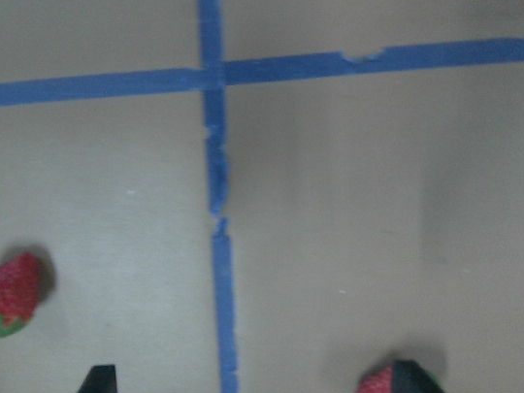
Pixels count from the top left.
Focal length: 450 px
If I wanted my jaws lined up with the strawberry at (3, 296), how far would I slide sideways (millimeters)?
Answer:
Left by 111mm
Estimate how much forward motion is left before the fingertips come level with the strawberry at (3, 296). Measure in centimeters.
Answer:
4.7cm
